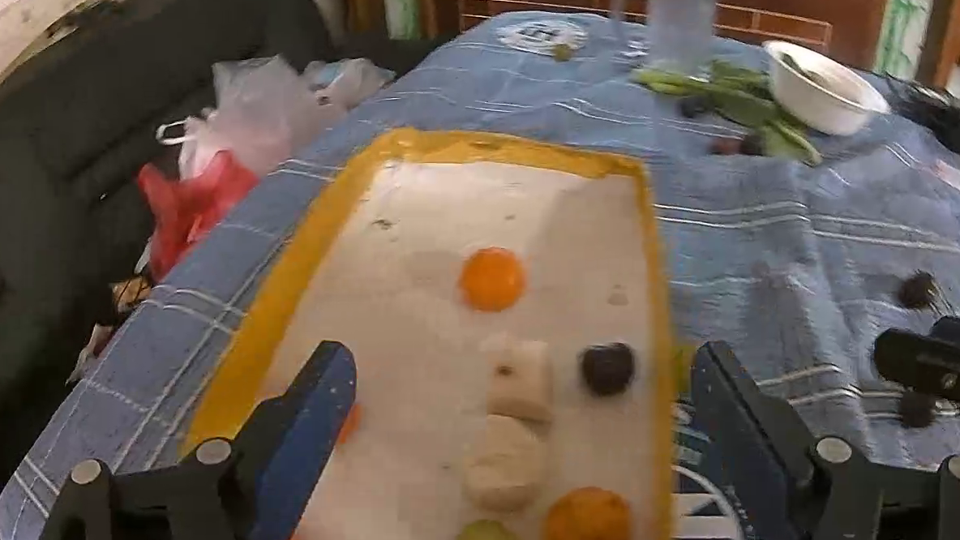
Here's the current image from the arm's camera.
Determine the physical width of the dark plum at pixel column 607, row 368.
That'd be about 27 millimetres.
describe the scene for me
A gripper is over a table with a blue, pale-lined cloth, facing a white tray with a yellow rim that holds orange, dark and pale pieces that look like fruit or food. Behind it are green leaves, a white bowl and a few small dark items. Plastic bags, clear and red, sit to the left by a dark couch-like seat.
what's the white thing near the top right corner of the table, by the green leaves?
A white bowl.
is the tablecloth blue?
Yes, blue with pale lines.
